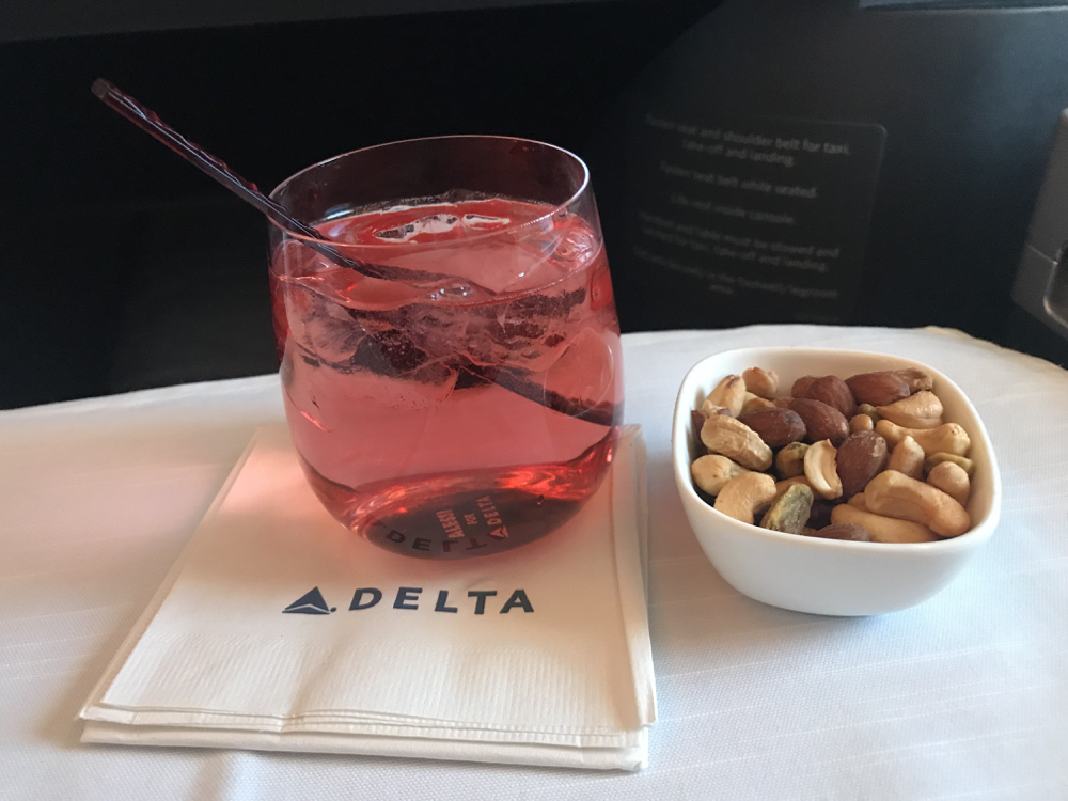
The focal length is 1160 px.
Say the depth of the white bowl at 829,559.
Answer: roughly 10.5 inches
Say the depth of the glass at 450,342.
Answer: roughly 10.7 inches
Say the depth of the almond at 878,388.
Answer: roughly 12.6 inches
